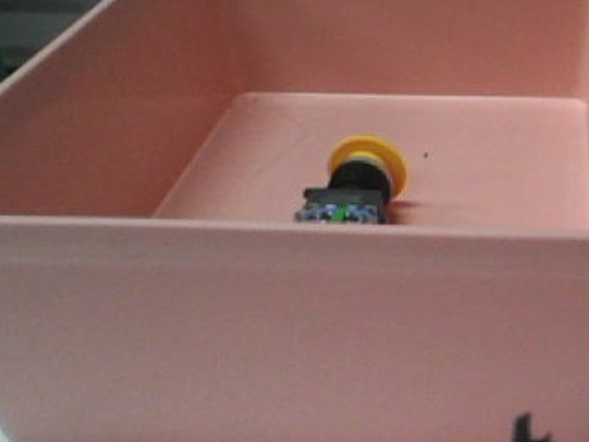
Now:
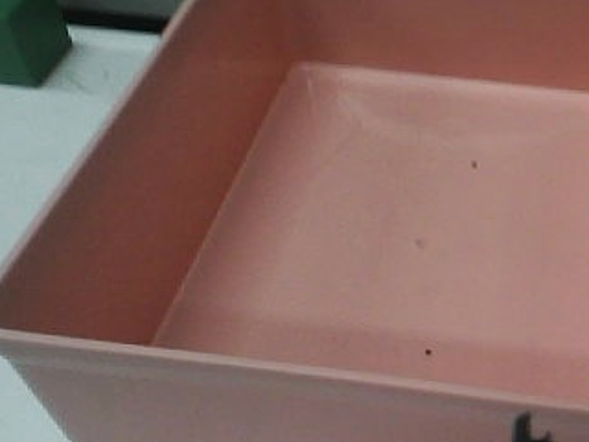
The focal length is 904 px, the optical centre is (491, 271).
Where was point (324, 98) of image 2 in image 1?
[271, 115]
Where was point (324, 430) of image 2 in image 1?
[258, 315]
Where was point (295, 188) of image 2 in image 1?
[240, 188]
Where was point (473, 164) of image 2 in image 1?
[425, 159]
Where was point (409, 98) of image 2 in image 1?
[358, 113]
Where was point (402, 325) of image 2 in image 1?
hidden
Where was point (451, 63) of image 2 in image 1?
[398, 78]
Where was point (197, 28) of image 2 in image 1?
[131, 13]
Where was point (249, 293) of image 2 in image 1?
hidden
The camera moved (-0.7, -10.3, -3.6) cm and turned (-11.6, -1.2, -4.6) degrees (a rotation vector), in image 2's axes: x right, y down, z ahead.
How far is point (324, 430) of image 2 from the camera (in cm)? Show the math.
In image 1: (258, 315)
Lens distortion: small
Without the rotation = (258, 315) rotated by (11.6, 1.2, 4.6) degrees = (280, 113)
Parallax in y = 113 - 430 = -317 px
Pixels from centre = 113 - 271 = -158 px
Depth = (focal length * move down - pixels from centre * move ahead) / parallax = (904 * (-10.3) - (-158) * (-3.6)) / (-317) = (-9311.2 - 568.8) / (-317) = -9880 / (-317) = 31.2 cm
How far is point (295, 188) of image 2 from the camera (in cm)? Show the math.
In image 1: (240, 188)
Lens distortion: small
Without the rotation = (240, 188) rotated by (11.6, 1.2, 4.6) degrees = (265, -22)
Parallax in y = -22 - 188 = -210 px
Pixels from centre = -22 - 271 = -293 px
Depth = (focal length * move down - pixels from centre * move ahead) / parallax = (904 * (-10.3) - (-293) * (-3.6)) / (-210) = (-9311.2 - 1054.8) / (-210) = -10366 / (-210) = 49.4 cm
